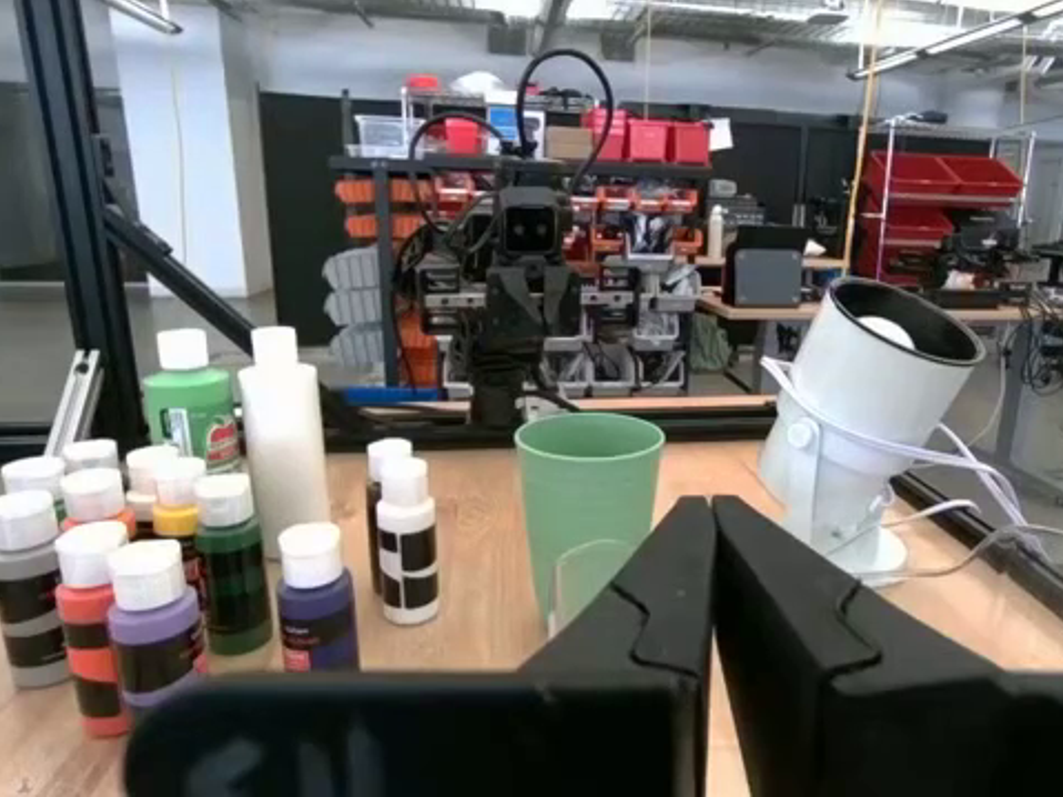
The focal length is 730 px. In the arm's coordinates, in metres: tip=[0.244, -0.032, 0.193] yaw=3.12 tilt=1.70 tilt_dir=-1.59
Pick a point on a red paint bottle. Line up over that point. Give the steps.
Red paint bottle: pixel (92, 540)
Spot straight below the gripper: below the image
Gap right in the image ≈ -0.257 m
Gap up in the image ≈ 0.203 m
Image right, in the arm's axes = (cos(yaw), sin(yaw)) = (cos(3.12), sin(3.12)) = (-1.000, 0.022)
Image up, in the arm's axes = (-sin(yaw), cos(yaw)) = (-0.022, -1.000)
Move = gap right × image right + gap up × image up = -0.257 × (-1.000, 0.022) + 0.203 × (-0.022, -1.000) = (0.253, -0.209) m
Target = tip + move = (0.244, -0.032) + (0.253, -0.209) = (0.497, -0.241) m
Length of the move = √(0.253² + (-0.209)²) = 0.328 m
Lined up to begin with (within 0.02 m)? 0.328 ≥ 0.02, so no
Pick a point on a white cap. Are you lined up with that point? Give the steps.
White cap: pixel (18, 516)
Spot straight below the gripper: below the image
Gap right in the image ≈ -0.315 m
Gap up in the image ≈ 0.231 m
Image right, in the arm's axes = (cos(yaw), sin(yaw)) = (cos(3.12), sin(3.12)) = (-1.000, 0.022)
Image up, in the arm's axes = (-sin(yaw), cos(yaw)) = (-0.022, -1.000)
Move = gap right × image right + gap up × image up = -0.315 × (-1.000, 0.022) + 0.231 × (-0.022, -1.000) = (0.310, -0.238) m
Target = tip + move = (0.244, -0.032) + (0.310, -0.238) = (0.554, -0.270) m
Length of the move = √(0.310² + (-0.238)²) = 0.391 m
Lined up (within 0.02 m)? 0.391 ≥ 0.02, so no
